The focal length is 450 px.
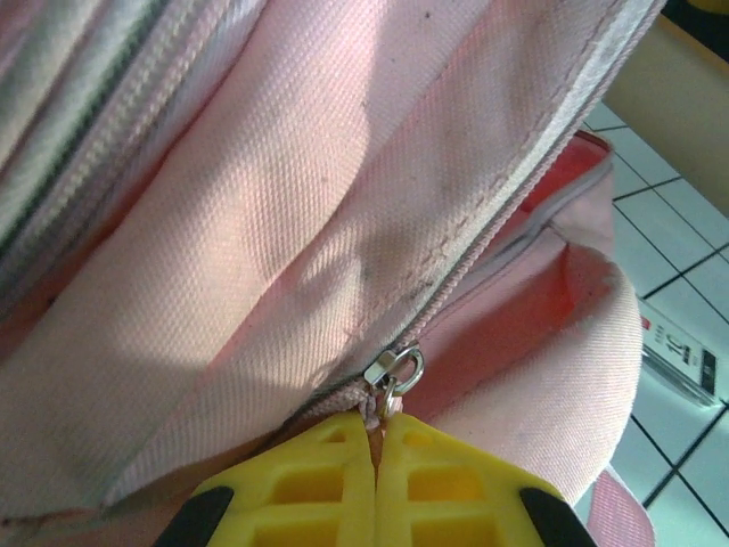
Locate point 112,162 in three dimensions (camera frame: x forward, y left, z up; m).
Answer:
(0.062, 0.035, 0.016)

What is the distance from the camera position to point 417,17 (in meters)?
0.07

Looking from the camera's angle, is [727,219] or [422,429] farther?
[727,219]

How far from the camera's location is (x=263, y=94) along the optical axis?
0.06 m

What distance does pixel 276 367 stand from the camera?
0.244ft

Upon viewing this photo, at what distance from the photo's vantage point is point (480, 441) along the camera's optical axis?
111 millimetres

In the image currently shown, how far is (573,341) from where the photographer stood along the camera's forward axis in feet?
0.41

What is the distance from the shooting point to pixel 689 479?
29.3 centimetres

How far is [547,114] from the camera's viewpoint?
7.4 cm

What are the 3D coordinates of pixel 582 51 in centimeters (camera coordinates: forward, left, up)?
(7.1, -3.5, 3.6)

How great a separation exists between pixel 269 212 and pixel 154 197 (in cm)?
1.6

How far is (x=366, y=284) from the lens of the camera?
0.08 metres

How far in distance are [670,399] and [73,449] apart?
385mm

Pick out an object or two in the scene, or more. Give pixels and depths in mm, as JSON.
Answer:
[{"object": "metal slider", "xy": [398, 369], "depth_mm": 88}]

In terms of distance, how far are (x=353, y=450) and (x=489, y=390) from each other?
0.180 ft

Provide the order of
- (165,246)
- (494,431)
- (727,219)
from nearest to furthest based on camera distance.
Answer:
(165,246) → (494,431) → (727,219)

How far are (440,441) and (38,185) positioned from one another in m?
0.07
